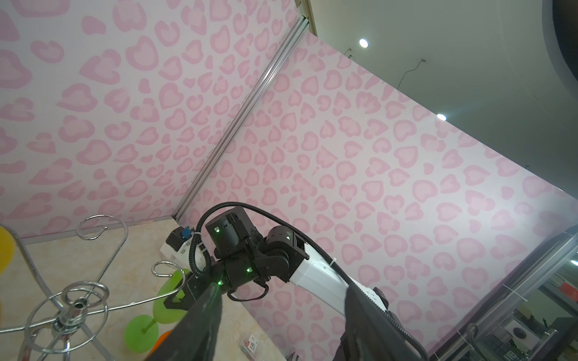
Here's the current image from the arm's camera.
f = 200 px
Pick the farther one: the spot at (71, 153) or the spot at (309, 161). The spot at (309, 161)
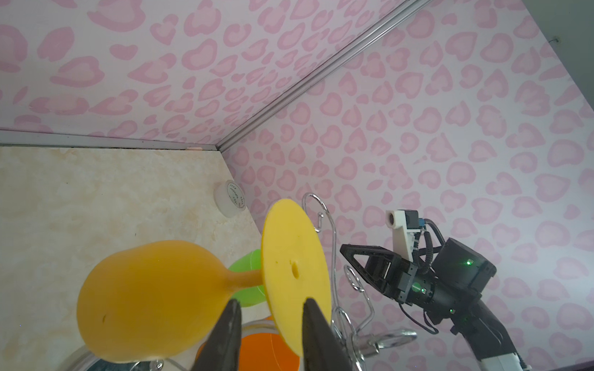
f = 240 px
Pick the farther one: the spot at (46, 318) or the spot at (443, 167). The spot at (443, 167)
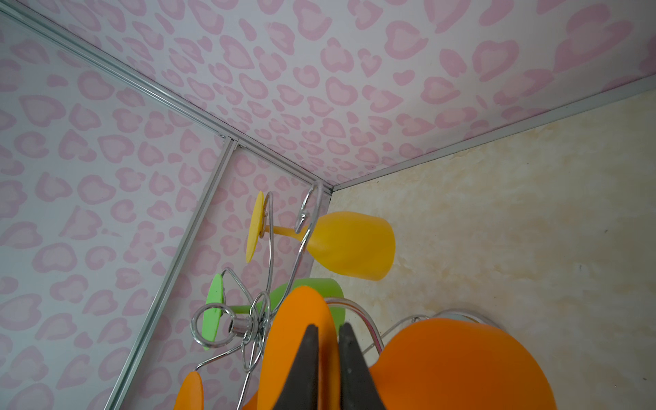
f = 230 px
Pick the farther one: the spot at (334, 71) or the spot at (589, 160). The spot at (334, 71)
